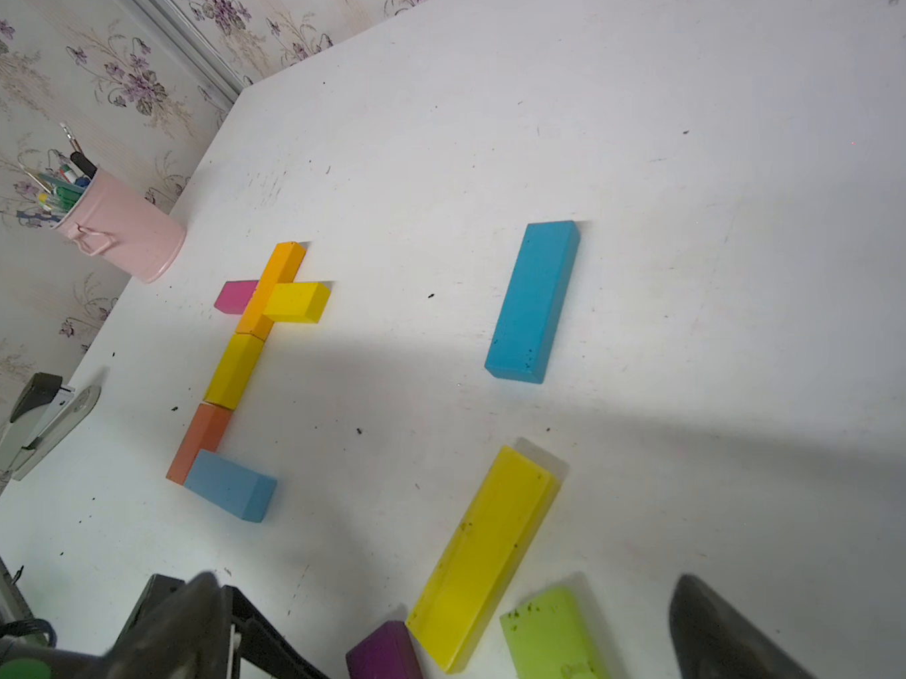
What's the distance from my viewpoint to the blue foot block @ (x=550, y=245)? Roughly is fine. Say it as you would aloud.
Twenty-six centimetres
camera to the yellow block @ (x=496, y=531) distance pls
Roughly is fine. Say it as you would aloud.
Twenty centimetres
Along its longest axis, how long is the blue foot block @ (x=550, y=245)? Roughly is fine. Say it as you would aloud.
Nine centimetres
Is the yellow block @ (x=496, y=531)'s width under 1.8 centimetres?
Nope
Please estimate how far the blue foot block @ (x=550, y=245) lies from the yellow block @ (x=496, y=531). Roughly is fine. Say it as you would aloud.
Fifteen centimetres
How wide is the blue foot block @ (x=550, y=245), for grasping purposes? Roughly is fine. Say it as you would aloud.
Three centimetres
